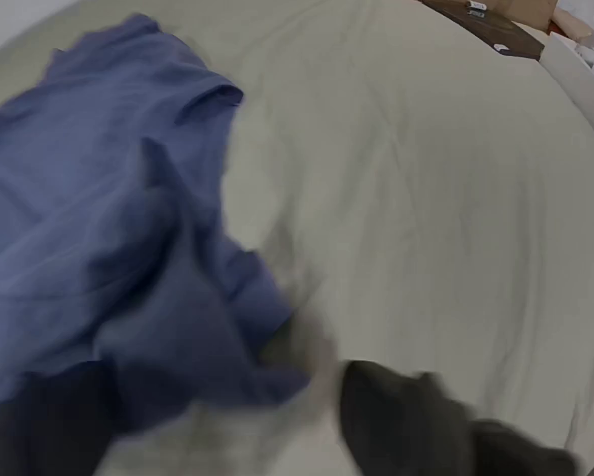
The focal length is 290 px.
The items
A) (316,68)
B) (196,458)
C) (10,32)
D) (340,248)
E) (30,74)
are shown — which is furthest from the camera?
(10,32)

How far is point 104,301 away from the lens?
0.455 feet

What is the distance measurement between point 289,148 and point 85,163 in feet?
0.590

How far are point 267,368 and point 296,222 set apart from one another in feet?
0.242

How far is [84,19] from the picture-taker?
0.338 m

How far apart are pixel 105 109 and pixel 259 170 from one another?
199 millimetres

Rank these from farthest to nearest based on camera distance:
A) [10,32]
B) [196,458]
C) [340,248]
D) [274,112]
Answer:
[10,32]
[274,112]
[340,248]
[196,458]

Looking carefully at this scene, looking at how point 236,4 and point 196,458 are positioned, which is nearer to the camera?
point 196,458

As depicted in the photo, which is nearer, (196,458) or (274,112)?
(196,458)

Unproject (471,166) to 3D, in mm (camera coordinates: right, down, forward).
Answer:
(122, -47, 175)

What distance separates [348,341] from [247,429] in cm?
6.0

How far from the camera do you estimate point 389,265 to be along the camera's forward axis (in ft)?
0.468

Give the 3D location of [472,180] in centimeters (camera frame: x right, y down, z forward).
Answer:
(11.9, -3.7, 17.0)

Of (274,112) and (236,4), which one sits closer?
(274,112)

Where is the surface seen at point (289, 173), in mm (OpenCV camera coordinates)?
(-4, -37, 164)

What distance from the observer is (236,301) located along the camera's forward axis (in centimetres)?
14.9

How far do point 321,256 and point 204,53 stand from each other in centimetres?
22.2

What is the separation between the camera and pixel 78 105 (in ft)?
0.767

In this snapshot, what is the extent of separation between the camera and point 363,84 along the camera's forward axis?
0.205 m

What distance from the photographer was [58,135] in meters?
0.217

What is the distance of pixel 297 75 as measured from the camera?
8.15 inches

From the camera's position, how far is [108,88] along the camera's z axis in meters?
0.240
